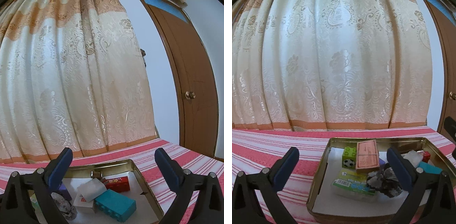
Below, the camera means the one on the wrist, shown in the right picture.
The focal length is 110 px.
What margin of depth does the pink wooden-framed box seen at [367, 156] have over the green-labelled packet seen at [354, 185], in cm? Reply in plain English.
The depth gap between the green-labelled packet seen at [354, 185] and the farther pink wooden-framed box seen at [367, 156] is 4.2cm.
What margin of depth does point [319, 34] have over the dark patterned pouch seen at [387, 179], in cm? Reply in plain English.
The depth gap between the dark patterned pouch seen at [387, 179] and the farther point [319, 34] is 20.4cm.
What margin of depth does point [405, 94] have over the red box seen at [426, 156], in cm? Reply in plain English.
The depth gap between the red box seen at [426, 156] and the farther point [405, 94] is 20.1cm.
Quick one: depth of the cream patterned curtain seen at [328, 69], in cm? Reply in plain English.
The range from the camera to the cream patterned curtain seen at [328, 69] is 35.4cm.
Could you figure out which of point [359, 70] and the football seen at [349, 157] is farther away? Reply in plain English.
Given point [359, 70] and the football seen at [349, 157], the farther one from the lens is point [359, 70].
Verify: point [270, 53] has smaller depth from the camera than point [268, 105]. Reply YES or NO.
YES
